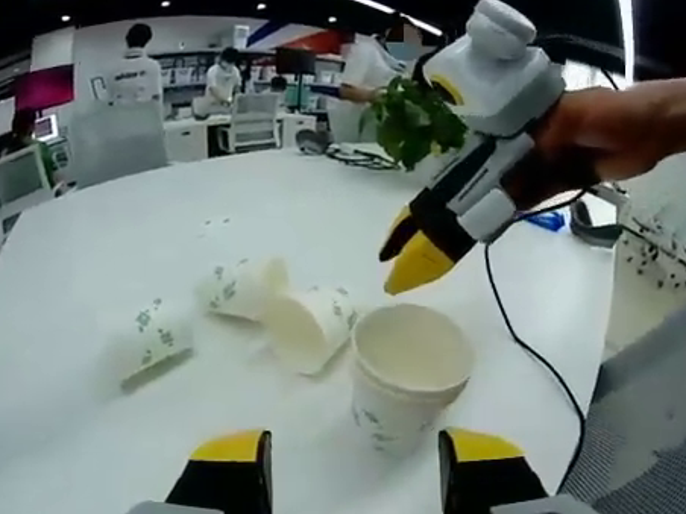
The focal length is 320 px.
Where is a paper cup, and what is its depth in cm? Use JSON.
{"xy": [240, 290], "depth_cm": 29.3}
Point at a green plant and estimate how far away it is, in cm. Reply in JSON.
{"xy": [418, 125], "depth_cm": 70.2}
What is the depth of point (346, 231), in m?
0.546
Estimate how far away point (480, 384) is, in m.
0.286
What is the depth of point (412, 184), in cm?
88.5
